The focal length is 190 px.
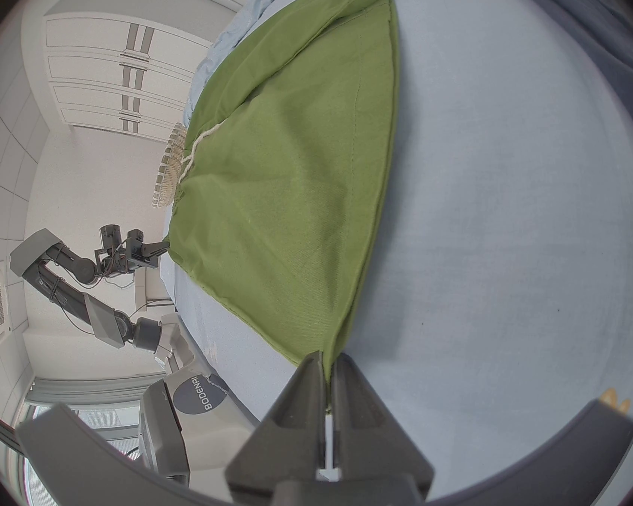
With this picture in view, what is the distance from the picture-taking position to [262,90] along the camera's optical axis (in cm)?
16.1

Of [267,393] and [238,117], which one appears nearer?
[267,393]

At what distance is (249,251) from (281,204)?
0.185 ft

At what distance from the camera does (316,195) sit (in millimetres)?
94

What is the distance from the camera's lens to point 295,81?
121mm

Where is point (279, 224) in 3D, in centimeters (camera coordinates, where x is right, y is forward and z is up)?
(-2.2, 11.1, 1.7)

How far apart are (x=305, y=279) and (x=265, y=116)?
0.392ft

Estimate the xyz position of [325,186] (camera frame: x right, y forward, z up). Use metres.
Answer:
(0.004, 0.093, 0.033)

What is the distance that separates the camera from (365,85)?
76 mm

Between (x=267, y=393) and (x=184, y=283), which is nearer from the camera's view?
(x=267, y=393)

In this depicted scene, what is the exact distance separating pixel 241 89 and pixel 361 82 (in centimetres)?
18.8

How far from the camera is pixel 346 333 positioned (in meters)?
0.083

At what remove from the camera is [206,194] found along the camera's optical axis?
0.738 feet

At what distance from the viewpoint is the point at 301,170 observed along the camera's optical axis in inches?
3.87

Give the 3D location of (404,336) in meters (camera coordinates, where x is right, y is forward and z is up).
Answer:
(0.034, 0.068, -0.033)

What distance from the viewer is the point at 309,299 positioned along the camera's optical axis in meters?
0.099

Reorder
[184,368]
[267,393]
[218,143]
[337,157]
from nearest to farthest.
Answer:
[337,157]
[267,393]
[218,143]
[184,368]

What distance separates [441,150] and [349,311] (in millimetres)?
76

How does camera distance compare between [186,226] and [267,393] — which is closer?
[267,393]

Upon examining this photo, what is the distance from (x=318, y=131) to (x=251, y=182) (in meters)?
0.063

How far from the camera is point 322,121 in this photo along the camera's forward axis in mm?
98

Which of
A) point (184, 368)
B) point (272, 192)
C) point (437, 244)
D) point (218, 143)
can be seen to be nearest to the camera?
point (437, 244)

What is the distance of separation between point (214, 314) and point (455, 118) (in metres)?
0.275
